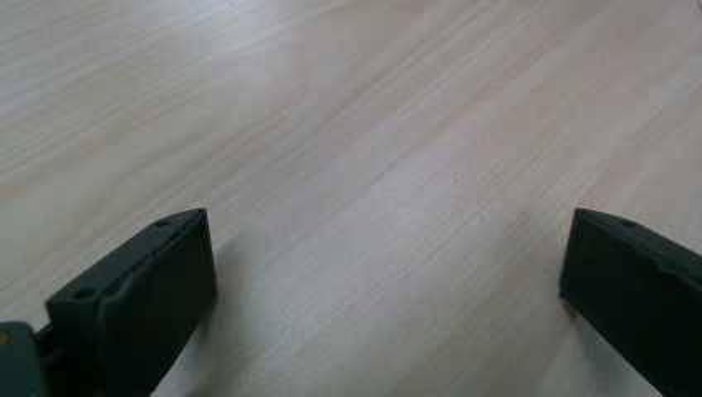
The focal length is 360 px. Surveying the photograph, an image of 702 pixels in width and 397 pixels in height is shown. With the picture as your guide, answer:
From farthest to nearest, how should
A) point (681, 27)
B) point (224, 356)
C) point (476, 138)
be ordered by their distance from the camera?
point (681, 27)
point (476, 138)
point (224, 356)

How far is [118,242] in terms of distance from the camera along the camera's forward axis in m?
0.11

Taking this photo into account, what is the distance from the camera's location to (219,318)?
98mm

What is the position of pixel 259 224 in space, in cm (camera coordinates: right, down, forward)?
(-2.8, 0.8, 11.0)

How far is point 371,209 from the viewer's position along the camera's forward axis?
11.2 cm

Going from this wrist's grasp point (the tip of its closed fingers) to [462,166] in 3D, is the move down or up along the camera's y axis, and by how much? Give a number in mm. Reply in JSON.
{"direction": "up", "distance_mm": 18}

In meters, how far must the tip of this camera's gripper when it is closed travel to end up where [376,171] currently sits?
0.02

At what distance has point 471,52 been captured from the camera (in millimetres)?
143

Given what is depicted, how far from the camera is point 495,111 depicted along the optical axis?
129 millimetres

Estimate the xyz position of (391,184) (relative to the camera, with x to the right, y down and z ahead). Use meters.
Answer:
(0.013, -0.005, 0.116)

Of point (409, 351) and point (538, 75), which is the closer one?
point (409, 351)

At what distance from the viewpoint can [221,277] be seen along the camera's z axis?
0.338ft

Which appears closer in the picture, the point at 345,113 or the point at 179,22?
the point at 345,113

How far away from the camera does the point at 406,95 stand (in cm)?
13.3

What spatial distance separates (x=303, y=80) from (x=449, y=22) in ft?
0.22

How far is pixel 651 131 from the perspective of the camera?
4.97 inches

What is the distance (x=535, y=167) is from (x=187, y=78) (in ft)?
0.42

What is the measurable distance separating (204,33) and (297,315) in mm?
120

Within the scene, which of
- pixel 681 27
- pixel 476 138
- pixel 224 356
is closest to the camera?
pixel 224 356

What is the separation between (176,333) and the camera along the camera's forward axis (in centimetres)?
7.1

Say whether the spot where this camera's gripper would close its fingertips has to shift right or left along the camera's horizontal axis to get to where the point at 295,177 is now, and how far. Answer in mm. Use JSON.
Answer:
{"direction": "left", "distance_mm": 28}

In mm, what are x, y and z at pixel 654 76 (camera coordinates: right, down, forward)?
(117, -47, 137)

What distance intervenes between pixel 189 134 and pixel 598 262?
0.404ft

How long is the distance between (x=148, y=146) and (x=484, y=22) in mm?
140

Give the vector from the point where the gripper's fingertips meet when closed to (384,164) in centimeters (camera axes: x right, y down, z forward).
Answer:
(0.2, -1.9, 0.6)

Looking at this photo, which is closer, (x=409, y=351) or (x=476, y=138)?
(x=409, y=351)

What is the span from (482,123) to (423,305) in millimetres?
68
